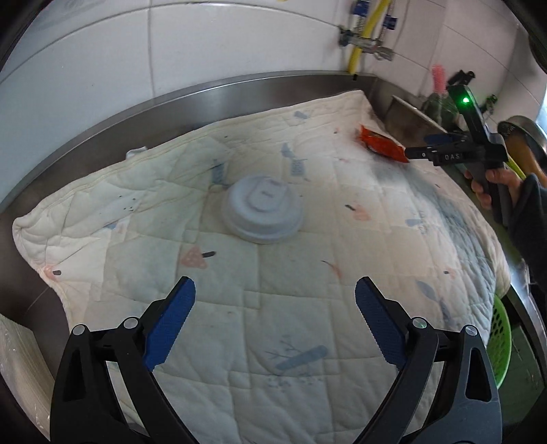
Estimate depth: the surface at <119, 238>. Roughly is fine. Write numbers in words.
One hundred seventy-five millimetres

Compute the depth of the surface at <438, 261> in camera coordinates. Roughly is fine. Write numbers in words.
Two hundred twenty-nine millimetres

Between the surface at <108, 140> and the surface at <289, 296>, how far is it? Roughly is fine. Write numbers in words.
Two hundred twenty-six millimetres

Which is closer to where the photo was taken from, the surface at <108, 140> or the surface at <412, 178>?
The surface at <108, 140>

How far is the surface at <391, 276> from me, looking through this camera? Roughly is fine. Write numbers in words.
Two hundred eight millimetres

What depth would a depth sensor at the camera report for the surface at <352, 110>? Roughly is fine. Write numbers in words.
Four hundred forty-four millimetres

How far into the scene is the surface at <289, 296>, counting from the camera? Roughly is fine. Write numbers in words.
One hundred eighty-four millimetres

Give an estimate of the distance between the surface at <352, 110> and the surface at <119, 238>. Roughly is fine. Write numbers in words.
Five hundred thirty-two millimetres

